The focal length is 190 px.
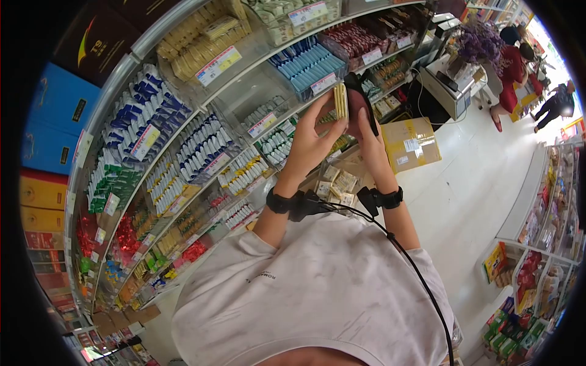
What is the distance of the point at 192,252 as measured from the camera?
1.129m

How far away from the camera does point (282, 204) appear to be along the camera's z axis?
335 mm

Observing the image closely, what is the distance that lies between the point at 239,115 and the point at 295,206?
0.731 m

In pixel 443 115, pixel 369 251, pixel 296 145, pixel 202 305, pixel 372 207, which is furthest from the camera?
pixel 443 115

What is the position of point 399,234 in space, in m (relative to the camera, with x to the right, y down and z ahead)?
(0.215, 0.107, 0.383)

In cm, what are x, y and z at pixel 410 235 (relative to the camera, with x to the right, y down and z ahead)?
(24.0, 11.0, 37.3)

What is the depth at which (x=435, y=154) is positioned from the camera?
0.984 m

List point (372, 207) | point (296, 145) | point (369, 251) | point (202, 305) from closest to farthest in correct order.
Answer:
point (202, 305) < point (296, 145) < point (369, 251) < point (372, 207)

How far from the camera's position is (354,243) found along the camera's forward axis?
0.410 m

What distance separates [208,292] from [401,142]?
114.8cm

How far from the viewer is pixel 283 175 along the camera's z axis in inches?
12.83

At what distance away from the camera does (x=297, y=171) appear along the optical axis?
0.315 m

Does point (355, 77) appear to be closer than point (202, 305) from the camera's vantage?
No

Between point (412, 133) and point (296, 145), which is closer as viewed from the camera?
point (296, 145)

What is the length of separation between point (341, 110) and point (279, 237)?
0.289 meters

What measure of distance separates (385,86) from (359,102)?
800mm

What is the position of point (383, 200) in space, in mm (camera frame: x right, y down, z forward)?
(161, 28, 369)

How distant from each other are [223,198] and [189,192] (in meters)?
0.516

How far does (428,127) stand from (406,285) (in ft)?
3.658

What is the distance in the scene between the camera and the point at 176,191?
1.977ft

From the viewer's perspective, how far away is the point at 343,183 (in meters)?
1.074

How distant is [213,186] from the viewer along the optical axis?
1.056 m

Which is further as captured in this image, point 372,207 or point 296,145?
point 372,207
